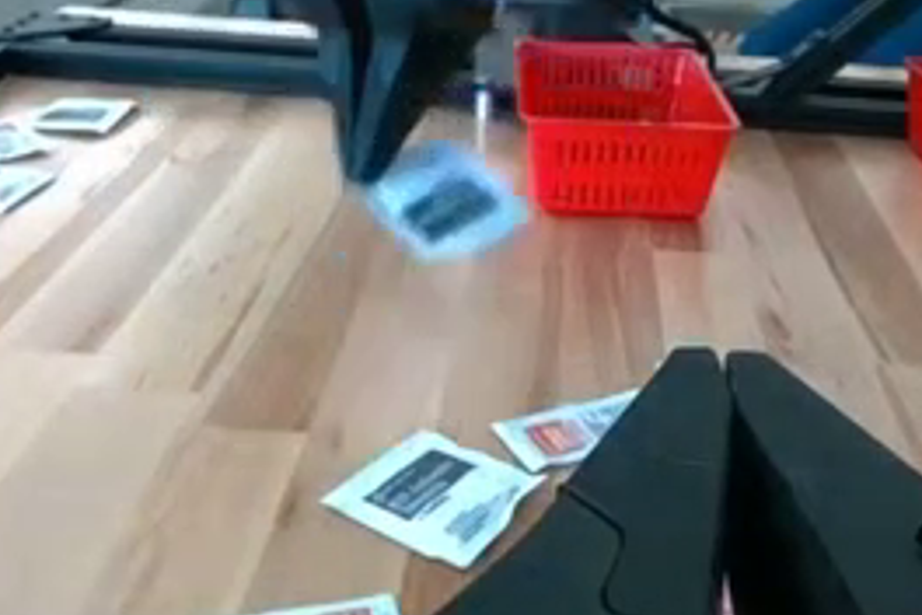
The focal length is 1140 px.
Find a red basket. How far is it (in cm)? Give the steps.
Pixel: (637, 141)
Edges: (529, 126), (732, 133)
Apparent size = √((732 − 529)² + (133 − 126)²) = 203 px
True size ≈ 10.6 cm
Distance from the camera = focal length × true size ÷ apparent size = 1140 × 10.6 ÷ 203 = 59.5 cm
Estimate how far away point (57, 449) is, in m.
0.389
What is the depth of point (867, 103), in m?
0.770
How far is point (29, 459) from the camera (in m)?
0.383
